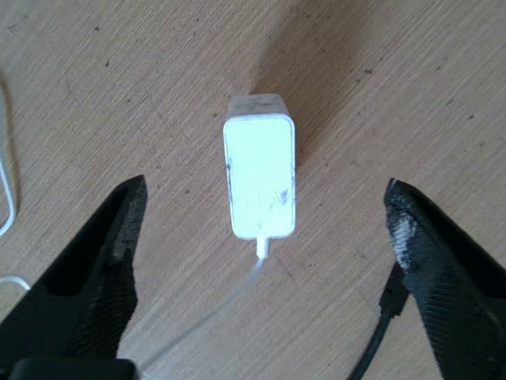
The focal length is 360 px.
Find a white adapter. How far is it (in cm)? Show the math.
Position in the image: (259, 126)
Edges: (226, 168), (295, 167)
Apparent span = √((295 − 226)² + (168 − 167)²) = 69 px
Physical span ≈ 2.8 cm
Distance from the camera = focal length × physical span / apparent span = 360 × 2.8 / 69 = 14.6 cm
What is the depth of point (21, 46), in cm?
19.9
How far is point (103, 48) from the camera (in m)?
0.196
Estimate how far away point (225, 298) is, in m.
0.217
